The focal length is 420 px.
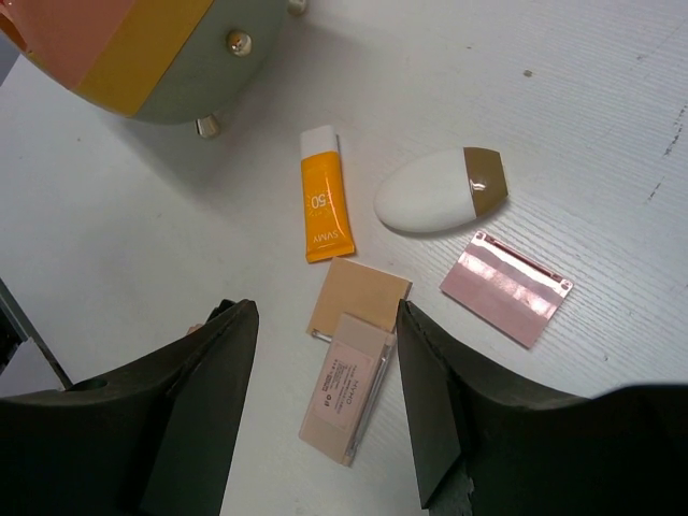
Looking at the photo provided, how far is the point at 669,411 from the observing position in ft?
0.107

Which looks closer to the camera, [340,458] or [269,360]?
[340,458]

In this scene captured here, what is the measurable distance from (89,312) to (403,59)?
0.419 m

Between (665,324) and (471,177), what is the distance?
0.499 feet

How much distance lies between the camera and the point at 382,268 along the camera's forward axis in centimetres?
33.8

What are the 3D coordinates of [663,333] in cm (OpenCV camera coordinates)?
(19.6, 4.3, 25.6)

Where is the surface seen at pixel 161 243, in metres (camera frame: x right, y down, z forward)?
(-0.192, -0.022, 0.440)

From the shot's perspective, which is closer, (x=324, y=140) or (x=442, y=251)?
(x=442, y=251)

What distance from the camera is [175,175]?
45.3 cm

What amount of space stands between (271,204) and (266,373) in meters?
0.153

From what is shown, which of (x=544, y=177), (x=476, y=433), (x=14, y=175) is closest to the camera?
(x=476, y=433)

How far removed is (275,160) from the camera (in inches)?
15.85

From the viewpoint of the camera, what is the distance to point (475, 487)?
2.66 inches

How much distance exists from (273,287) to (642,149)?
0.973ft

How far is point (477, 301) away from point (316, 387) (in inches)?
5.38

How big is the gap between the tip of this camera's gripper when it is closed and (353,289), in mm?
184

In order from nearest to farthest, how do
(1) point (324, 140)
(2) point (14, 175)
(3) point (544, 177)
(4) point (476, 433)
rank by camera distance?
(4) point (476, 433) → (3) point (544, 177) → (1) point (324, 140) → (2) point (14, 175)

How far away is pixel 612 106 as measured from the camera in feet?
0.964

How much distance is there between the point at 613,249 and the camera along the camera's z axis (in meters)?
0.276

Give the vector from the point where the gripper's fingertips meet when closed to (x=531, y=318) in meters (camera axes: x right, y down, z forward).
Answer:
(0.131, 0.020, 0.130)

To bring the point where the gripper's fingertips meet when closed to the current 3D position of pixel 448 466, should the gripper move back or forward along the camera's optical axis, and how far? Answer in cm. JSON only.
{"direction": "back", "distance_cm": 7.0}

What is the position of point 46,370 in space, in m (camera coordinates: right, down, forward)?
(-0.333, 0.118, 0.466)

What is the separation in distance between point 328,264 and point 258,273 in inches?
2.76

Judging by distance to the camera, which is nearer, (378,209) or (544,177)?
(544,177)

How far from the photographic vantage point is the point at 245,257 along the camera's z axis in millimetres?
393

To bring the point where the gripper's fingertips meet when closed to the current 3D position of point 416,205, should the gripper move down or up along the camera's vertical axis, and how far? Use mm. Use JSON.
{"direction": "up", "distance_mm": 61}

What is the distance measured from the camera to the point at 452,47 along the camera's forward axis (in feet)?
1.158
